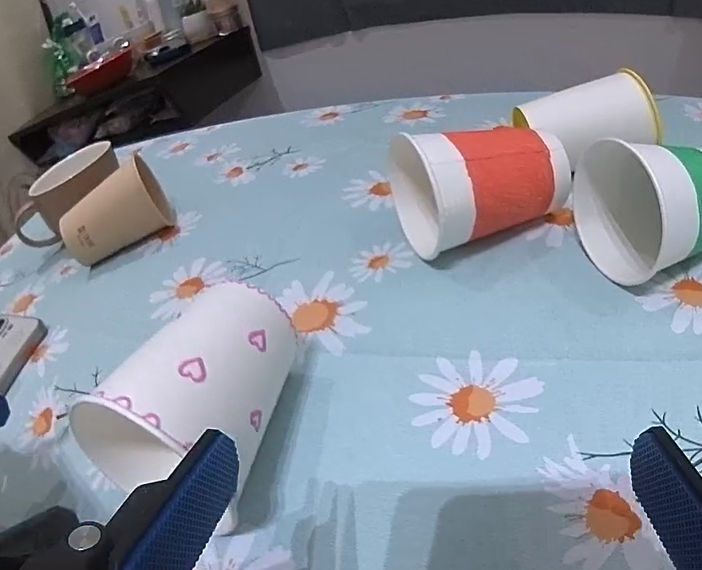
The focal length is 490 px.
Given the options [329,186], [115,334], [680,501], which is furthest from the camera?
[329,186]

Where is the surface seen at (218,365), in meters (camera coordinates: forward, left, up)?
(0.175, 0.049, -0.029)

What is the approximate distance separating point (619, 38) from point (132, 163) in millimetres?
906

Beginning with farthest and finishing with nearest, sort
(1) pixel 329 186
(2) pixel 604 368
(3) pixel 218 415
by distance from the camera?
(1) pixel 329 186 → (2) pixel 604 368 → (3) pixel 218 415

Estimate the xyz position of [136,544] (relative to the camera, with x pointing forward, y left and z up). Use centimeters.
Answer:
(7.0, 3.9, -4.4)

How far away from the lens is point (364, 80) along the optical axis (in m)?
1.038

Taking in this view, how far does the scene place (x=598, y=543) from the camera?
135 mm

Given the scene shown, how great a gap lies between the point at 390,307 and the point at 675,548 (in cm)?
19.5

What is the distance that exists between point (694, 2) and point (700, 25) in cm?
5.2

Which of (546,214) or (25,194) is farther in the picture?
(25,194)

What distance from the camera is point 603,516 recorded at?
142mm

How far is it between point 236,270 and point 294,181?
12.0 cm

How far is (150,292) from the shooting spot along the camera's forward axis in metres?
0.330

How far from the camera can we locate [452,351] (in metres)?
0.223

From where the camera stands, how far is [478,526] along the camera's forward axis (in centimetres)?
15.5

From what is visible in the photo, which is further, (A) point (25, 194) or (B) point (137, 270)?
(A) point (25, 194)

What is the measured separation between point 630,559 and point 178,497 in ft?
0.467

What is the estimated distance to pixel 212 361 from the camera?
174mm

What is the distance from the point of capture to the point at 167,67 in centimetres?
85.9

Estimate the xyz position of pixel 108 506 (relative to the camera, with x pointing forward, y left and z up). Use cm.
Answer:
(19.7, 12.0, -10.3)

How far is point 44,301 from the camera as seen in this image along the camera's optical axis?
368 millimetres

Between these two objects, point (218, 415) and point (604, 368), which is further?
point (604, 368)

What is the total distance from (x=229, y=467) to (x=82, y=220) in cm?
32.6
